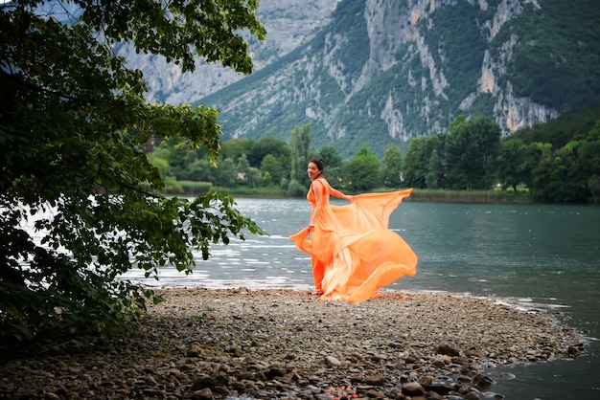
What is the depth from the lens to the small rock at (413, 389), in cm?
908.6
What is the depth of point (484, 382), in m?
9.812
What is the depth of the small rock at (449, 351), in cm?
1105.5
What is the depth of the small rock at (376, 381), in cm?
939.8
